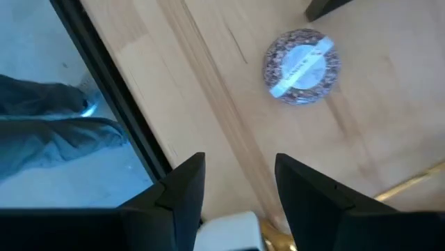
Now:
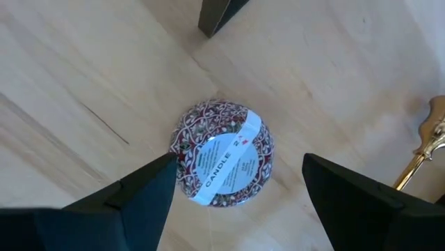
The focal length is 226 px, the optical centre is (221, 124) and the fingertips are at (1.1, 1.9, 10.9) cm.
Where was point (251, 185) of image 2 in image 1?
[316, 86]
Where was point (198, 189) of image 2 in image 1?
[280, 80]
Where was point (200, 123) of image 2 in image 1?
[291, 35]
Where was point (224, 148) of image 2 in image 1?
[303, 55]
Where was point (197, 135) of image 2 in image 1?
[288, 42]
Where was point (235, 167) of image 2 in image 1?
[307, 71]
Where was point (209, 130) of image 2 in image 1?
[297, 40]
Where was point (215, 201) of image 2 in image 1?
[289, 92]
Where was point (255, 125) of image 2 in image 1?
[328, 44]
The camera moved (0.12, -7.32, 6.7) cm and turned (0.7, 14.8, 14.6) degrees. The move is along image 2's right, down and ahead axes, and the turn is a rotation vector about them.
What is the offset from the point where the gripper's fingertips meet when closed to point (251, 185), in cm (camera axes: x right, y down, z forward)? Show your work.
Match in image 1: (316, 86)
Lens distortion: small
Without the rotation = (316, 86) rotated by (-0.7, -14.8, -14.6) degrees = (242, 77)
Disparity in y = 77 - 185 = -108 px
Pixels from centre = 77 - 124 = -47 px
Depth = (focal length × move down - pixels from centre × move ahead) / disparity = (226 × (-7.32) - (-47) × 6.7) / (-108) = (-1654.32 - (-314.9)) / (-108) = -1339.42 / (-108) = 12.4 cm
Right of the camera = (x - centre x) × depth / focal length = (251 - 221) × 12.4 / 226 = 1.6 cm
Down from the camera = (y - centre y) × depth / focal length = (185 - 124) × 12.4 / 226 = 3.3 cm
Offset = (right, down, depth) - fingertips = (1.6, 3.3, 12.4) - (1.1, 1.9, 10.9) = (0.5, 1.4, 1.5) cm
Would closing now pinch that exact spot? no
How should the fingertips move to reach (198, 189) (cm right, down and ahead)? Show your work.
Match in image 1: (280, 80)
Lens distortion: small
Without the rotation = (280, 80) rotated by (-0.7, -14.8, -14.6) degrees = (209, 78)
Disparity in y = 78 - 189 = -111 px
Pixels from centre = 78 - 124 = -46 px
Depth = (focal length × move down - pixels from centre × move ahead) / disparity = (226 × (-7.32) - (-46) × 6.7) / (-111) = (-1654.32 - (-308.2)) / (-111) = -1346.12 / (-111) = 12.1 cm
Right of the camera = (x - centre x) × depth / focal length = (198 - 221) × 12.1 / 226 = -1.2 cm
Down from the camera = (y - centre y) × depth / focal length = (189 - 124) × 12.1 / 226 = 3.5 cm
Offset = (right, down, depth) - fingertips = (-1.2, 3.5, 12.1) - (1.1, 1.9, 10.9) = (-2.3, 1.6, 1.2) cm
Would closing now pinch that exact spot? no
